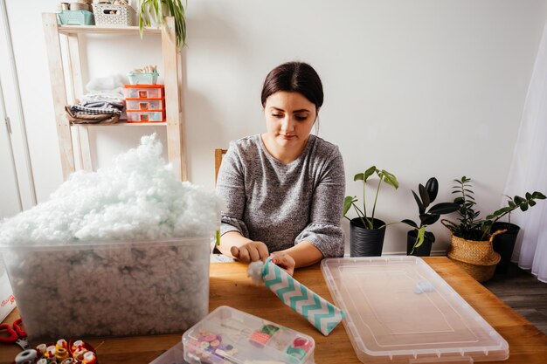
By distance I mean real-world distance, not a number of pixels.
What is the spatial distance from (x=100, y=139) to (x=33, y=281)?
6.10 feet

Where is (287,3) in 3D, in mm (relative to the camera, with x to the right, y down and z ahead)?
(83, -1098, 2102)

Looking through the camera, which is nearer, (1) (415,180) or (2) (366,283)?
(2) (366,283)

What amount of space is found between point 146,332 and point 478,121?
2.57 meters

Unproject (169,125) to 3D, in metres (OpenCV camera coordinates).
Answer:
(-0.59, -0.32, 1.95)

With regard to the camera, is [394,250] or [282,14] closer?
[282,14]

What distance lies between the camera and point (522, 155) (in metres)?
2.46

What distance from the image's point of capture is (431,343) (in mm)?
609

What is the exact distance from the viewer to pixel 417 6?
218 centimetres

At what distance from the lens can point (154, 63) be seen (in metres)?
2.11

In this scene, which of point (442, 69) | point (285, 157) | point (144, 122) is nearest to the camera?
point (285, 157)

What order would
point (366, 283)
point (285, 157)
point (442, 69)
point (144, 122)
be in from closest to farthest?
point (366, 283)
point (285, 157)
point (144, 122)
point (442, 69)

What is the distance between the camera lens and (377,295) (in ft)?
2.49

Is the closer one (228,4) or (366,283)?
(366,283)

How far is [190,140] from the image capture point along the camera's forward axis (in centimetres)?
225

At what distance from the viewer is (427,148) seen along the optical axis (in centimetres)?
244

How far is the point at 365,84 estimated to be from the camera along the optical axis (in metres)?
2.28

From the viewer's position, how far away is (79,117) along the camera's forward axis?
1843mm

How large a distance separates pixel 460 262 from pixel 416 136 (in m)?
0.91

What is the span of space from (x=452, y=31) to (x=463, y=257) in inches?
58.9

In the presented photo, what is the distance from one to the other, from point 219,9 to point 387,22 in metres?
1.06

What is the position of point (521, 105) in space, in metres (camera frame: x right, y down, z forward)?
(1.76, -0.55, 2.43)

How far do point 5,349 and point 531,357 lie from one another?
0.90 meters
